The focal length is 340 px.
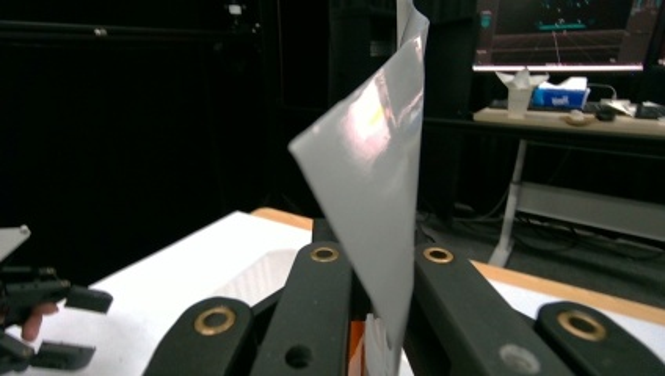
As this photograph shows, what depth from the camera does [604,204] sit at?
4.760 ft

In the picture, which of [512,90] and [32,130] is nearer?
[32,130]

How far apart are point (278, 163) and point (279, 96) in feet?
1.028

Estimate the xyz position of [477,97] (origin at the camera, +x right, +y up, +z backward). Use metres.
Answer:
(0.814, 0.503, -1.900)

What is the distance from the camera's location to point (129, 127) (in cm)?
115.0

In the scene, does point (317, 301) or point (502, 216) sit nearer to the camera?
point (317, 301)

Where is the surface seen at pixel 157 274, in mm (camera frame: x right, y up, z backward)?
(-276, -138, -537)

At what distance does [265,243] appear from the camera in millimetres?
612

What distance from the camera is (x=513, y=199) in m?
1.578

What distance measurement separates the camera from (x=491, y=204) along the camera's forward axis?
2005mm

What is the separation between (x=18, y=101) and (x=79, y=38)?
0.787 feet

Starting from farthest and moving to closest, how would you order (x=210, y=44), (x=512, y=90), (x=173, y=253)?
(x=210, y=44)
(x=512, y=90)
(x=173, y=253)

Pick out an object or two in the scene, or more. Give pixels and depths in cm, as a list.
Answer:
- tissue box [562,93]: 124.7 cm

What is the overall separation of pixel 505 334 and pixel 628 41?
68.20 inches

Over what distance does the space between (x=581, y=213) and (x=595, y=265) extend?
0.300m

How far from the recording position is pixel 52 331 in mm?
428

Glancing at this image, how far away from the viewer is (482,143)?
1932 millimetres

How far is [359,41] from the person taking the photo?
1.535 metres
